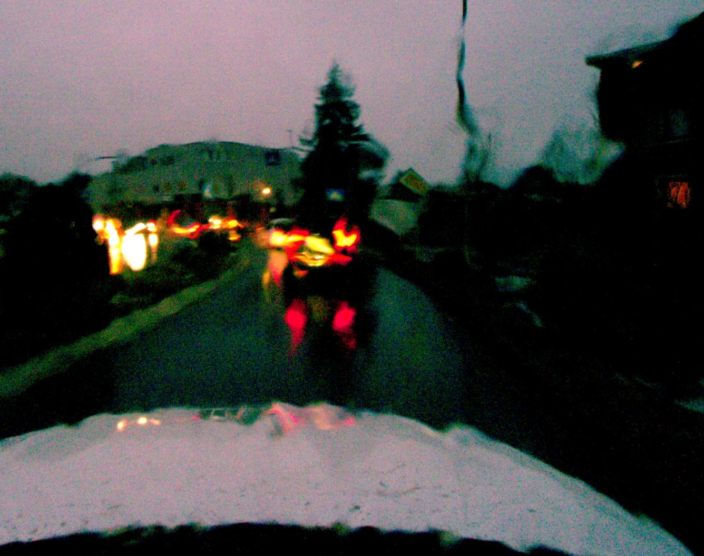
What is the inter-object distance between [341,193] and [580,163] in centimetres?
1804

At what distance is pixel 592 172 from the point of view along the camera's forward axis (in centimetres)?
1294

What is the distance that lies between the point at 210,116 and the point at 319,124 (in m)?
15.6

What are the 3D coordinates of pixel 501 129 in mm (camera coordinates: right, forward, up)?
(4239, 16085, 4353)

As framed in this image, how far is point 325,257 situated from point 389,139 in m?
5.99

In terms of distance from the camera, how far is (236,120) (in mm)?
27974

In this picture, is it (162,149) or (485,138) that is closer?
(485,138)

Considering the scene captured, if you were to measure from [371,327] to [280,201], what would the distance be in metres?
56.2

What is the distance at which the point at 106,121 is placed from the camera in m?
30.8

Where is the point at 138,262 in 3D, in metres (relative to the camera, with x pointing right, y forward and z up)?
(-4.81, 10.87, 0.28)

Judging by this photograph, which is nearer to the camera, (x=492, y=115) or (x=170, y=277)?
(x=170, y=277)

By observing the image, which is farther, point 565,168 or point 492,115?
point 492,115

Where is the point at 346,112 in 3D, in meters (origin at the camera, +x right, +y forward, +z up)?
(-0.54, 41.95, 13.38)

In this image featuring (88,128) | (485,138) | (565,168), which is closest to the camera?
(565,168)

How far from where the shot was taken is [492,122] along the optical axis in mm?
16106

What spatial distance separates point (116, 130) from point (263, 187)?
3452cm

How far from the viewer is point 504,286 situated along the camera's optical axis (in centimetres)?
1029

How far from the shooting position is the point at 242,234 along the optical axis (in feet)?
95.6

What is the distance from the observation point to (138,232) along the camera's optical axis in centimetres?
4494

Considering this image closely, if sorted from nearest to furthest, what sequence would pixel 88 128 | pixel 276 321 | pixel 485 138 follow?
pixel 276 321
pixel 485 138
pixel 88 128

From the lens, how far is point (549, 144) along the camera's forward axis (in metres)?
14.1

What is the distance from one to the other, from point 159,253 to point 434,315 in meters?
6.23

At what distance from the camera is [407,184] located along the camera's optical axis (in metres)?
17.0
